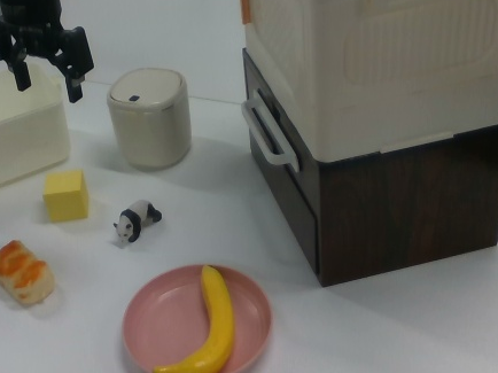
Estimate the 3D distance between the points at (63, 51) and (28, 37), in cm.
4.9
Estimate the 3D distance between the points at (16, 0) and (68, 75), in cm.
11.5
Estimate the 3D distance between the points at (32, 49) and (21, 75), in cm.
6.4
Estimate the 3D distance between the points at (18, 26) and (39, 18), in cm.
2.8
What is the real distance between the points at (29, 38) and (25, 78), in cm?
8.4
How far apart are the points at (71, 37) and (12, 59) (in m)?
0.121
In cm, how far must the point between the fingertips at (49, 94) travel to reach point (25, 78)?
4.6
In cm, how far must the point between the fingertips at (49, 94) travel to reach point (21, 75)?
5.0
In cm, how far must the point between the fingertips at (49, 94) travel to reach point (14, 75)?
5.6
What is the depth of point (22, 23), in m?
0.862
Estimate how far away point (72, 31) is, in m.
0.872
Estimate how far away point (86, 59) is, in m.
0.895
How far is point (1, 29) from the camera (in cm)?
93.2
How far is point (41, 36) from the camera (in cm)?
89.0
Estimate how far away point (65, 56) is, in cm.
90.4
